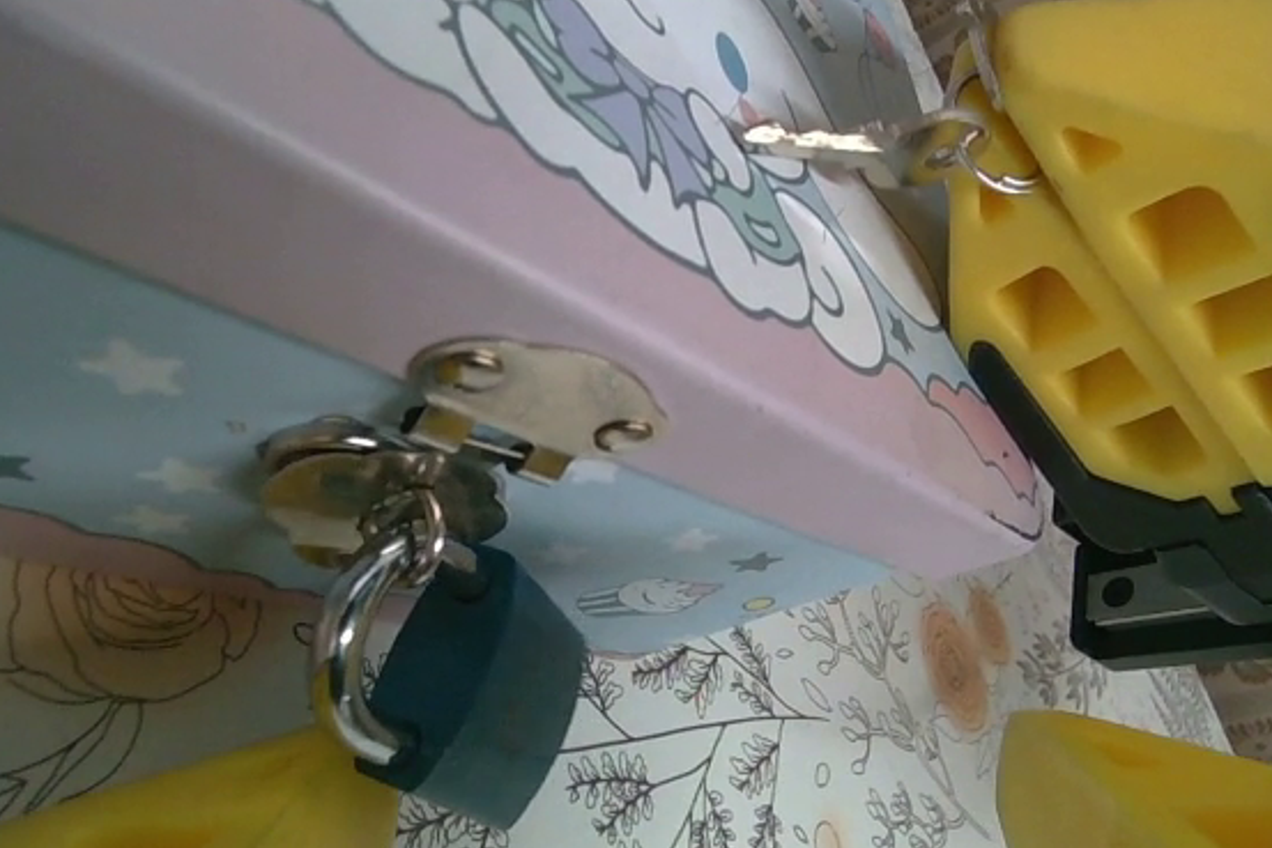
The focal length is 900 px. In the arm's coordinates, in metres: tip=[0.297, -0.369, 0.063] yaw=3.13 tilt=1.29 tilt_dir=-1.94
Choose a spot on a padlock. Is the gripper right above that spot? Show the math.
Padlock: pixel (472, 679)
Going straight down, the gripper lands at: (432, 829)
Gap right in the image ≈ -0.027 m (measured parallel to the ground, though from here the point appears right of the landing spot)
Gap up in the image ≈ 0.002 m
Image right, in the arm's axes = (cos(yaw), sin(yaw)) = (cos(3.13), sin(3.13)) = (-1.000, 0.012)
Image up, in the arm's axes = (-sin(yaw), cos(yaw)) = (-0.012, -1.000)
Move = gap right × image right + gap up × image up = -0.027 × (-1.000, 0.012) + 0.002 × (-0.012, -1.000) = (0.027, -0.002) m
New position = tip + move = (0.297, -0.369) + (0.027, -0.002) = (0.324, -0.371) m
Distance to move = √(0.027² + (-0.002)²) = 0.027 m
Lined up (within 0.02 m)? 0.027 ≥ 0.02, so no
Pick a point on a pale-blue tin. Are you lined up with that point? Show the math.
Pale-blue tin: pixel (284, 150)
Going straight down, the gripper lands at: (432, 829)
Gap right in the image ≈ -0.066 m
Gap up in the image ≈ 0.007 m
Image right, in the arm's axes = (cos(yaw), sin(yaw)) = (cos(3.13), sin(3.13)) = (-1.000, 0.012)
Image up, in the arm's axes = (-sin(yaw), cos(yaw)) = (-0.012, -1.000)
Move = gap right × image right + gap up × image up = -0.066 × (-1.000, 0.012) + 0.007 × (-0.012, -1.000) = (0.066, -0.008) m
New position = tip + move = (0.297, -0.369) + (0.066, -0.008) = (0.363, -0.377) m
Distance to move = √(0.066² + (-0.008)²) = 0.066 m
Lined up (within 0.02 m)? 0.066 ≥ 0.02, so no
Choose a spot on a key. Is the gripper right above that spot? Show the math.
Key: pixel (847, 145)
Going straight down, the gripper lands at: (432, 829)
Gap right in the image ≈ -0.015 m (measured parallel to the ground, though from here the point appears right of the landing spot)
Gap up in the image ≈ 0.057 m
Image right, in the arm's axes = (cos(yaw), sin(yaw)) = (cos(3.13), sin(3.13)) = (-1.000, 0.012)
Image up, in the arm's axes = (-sin(yaw), cos(yaw)) = (-0.012, -1.000)
Move = gap right × image right + gap up × image up = -0.015 × (-1.000, 0.012) + 0.057 × (-0.012, -1.000) = (0.014, -0.057) m
New position = tip + move = (0.297, -0.369) + (0.014, -0.057) = (0.311, -0.426) m
Distance to move = √(0.014² + (-0.057)²) = 0.059 m
Lined up (within 0.02 m)? 0.059 ≥ 0.02, so no
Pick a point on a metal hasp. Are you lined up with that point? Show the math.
Metal hasp: pixel (527, 398)
Going straight down, the gripper lands at: (432, 829)
Gap right in the image ≈ -0.042 m (measured parallel to the ground, though from here the point appears right of the landing spot)
Gap up in the image ≈ 0.012 m
Image right, in the arm's axes = (cos(yaw), sin(yaw)) = (cos(3.13), sin(3.13)) = (-1.000, 0.012)
Image up, in the arm's axes = (-sin(yaw), cos(yaw)) = (-0.012, -1.000)
Move = gap right × image right + gap up × image up = -0.042 × (-1.000, 0.012) + 0.012 × (-0.012, -1.000) = (0.042, -0.013) m
New position = tip + move = (0.297, -0.369) + (0.042, -0.013) = (0.339, -0.382) m
Distance to move = √(0.042² + (-0.013)²) = 0.044 m
Lined up (within 0.02 m)? 0.044 ≥ 0.02, so no
